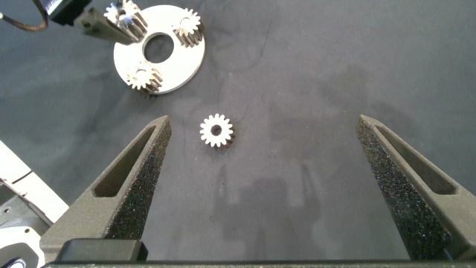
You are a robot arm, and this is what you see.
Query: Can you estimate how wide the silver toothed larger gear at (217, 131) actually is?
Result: I'd say 41 millimetres.
